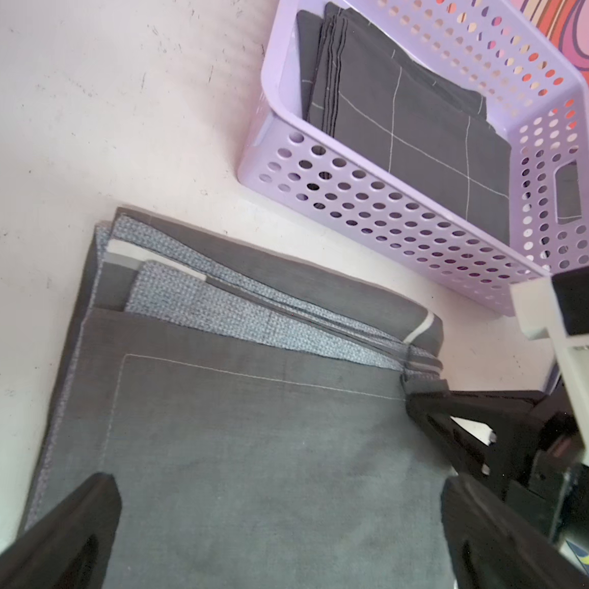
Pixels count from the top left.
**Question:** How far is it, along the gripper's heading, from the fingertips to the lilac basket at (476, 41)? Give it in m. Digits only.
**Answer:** 0.360

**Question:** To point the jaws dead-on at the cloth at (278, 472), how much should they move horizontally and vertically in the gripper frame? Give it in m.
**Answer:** right 0.001, then down 0.085

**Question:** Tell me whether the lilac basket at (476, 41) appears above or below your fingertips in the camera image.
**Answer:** above

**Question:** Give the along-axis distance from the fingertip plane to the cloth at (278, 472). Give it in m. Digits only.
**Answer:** 0.073

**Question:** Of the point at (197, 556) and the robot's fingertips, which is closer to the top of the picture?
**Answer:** the robot's fingertips

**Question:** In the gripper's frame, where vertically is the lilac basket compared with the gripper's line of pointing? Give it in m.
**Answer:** up 0.152

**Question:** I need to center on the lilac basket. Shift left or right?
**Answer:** right

